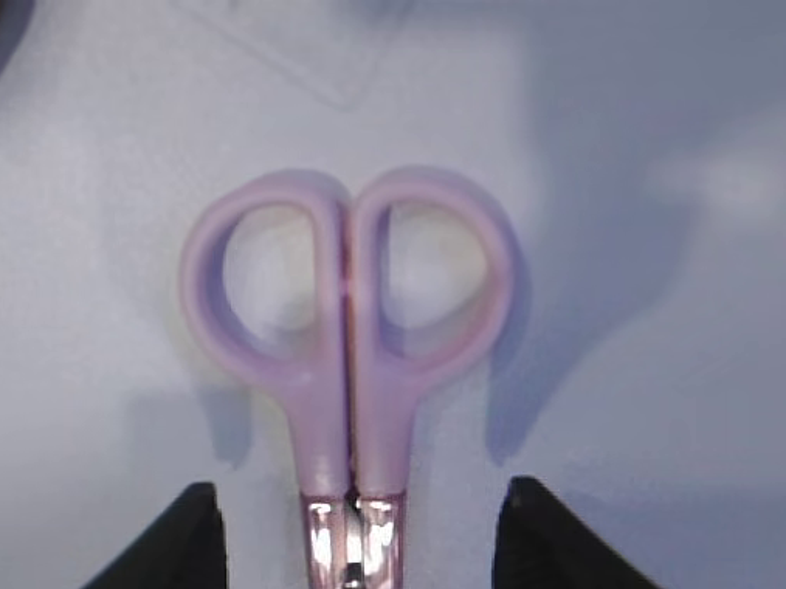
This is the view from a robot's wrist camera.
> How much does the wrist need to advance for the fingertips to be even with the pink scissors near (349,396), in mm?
14 mm
